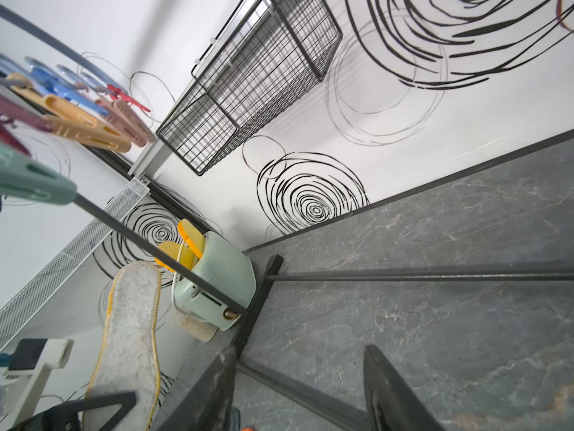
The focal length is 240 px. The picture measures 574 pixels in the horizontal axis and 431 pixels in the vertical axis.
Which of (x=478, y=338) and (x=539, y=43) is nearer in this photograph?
(x=478, y=338)

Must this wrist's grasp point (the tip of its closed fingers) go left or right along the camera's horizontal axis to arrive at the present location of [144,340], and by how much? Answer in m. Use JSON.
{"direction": "left", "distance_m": 0.200}

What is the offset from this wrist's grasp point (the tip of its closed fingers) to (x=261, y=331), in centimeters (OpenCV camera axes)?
(-5.9, 18.4, 43.3)

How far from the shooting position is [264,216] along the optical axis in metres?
0.751

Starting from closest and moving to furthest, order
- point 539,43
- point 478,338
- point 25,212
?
point 478,338 → point 539,43 → point 25,212

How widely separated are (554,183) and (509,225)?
0.072 meters

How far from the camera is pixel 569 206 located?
0.857ft

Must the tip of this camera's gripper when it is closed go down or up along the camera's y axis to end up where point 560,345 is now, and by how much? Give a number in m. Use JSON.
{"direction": "down", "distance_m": 0.060}

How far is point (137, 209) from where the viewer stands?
78.8 cm

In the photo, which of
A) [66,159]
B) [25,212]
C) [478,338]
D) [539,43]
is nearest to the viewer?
[478,338]

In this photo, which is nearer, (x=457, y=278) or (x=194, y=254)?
(x=457, y=278)

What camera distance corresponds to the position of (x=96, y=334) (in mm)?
652

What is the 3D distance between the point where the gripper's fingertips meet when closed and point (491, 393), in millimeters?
252

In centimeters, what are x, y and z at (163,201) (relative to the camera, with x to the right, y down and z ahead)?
(-41.0, -4.4, 82.9)

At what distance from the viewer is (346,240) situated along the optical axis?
512 mm

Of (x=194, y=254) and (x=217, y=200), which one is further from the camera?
(x=217, y=200)

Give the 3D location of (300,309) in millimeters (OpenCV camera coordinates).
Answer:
(29, 175, 484)

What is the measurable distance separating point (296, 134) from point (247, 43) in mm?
185

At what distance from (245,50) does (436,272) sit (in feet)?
1.442

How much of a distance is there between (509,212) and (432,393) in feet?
0.774

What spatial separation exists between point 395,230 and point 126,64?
2.106 feet

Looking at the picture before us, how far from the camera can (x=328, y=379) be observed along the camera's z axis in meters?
0.349

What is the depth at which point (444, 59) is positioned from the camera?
1.151 ft

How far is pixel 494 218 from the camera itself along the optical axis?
314mm

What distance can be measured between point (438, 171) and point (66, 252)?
88.5cm

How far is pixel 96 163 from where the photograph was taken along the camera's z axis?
746 millimetres

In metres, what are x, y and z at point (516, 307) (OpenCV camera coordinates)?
(0.246, 0.092, 0.243)
